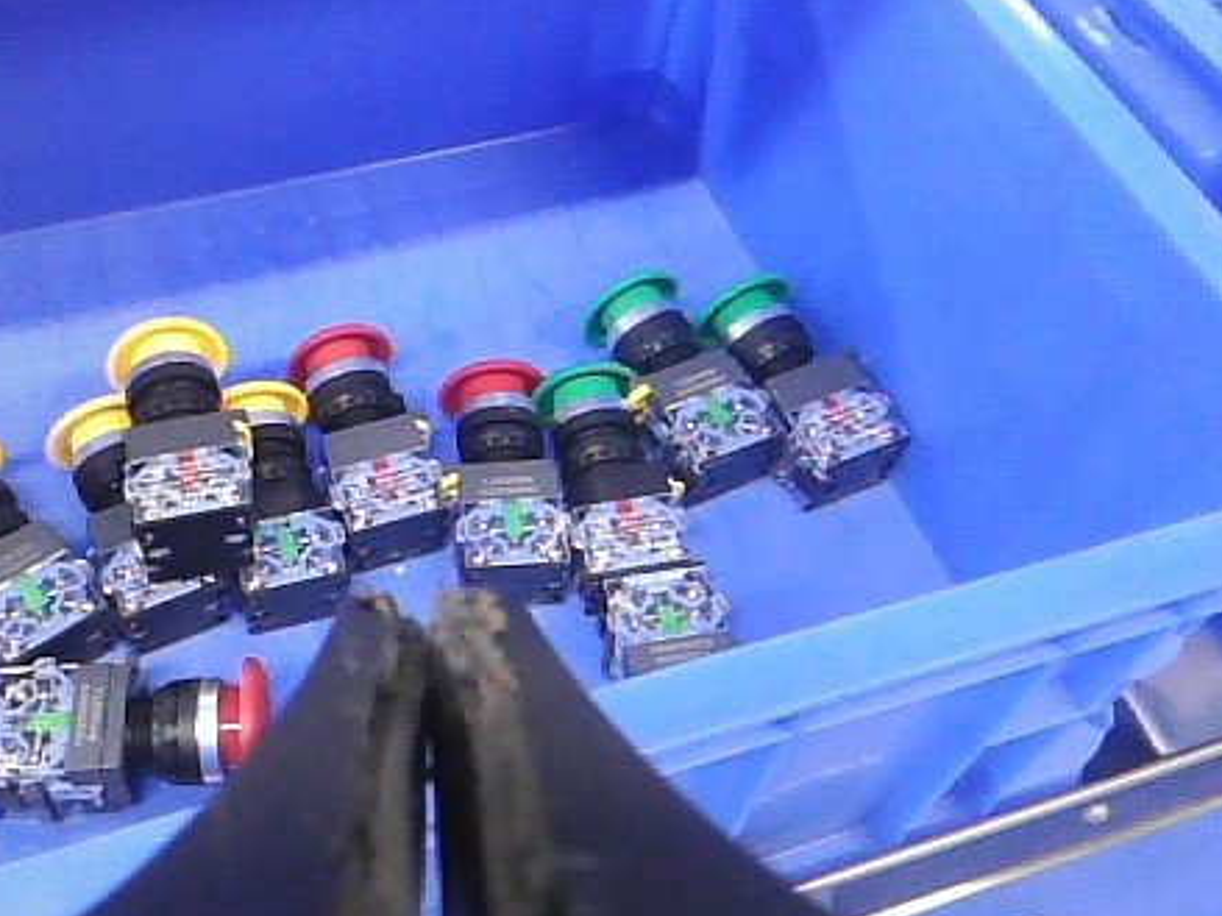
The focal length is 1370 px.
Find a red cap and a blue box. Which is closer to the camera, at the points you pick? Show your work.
Red cap: pixel (338, 343), depth ≈ 46.4 cm
Blue box: pixel (430, 51), depth ≈ 51.4 cm
Compare the depths: 46.4 < 51.4
Closer to the camera: red cap
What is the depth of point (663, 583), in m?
0.412
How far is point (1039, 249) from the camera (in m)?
0.373
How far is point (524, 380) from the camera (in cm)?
45.9
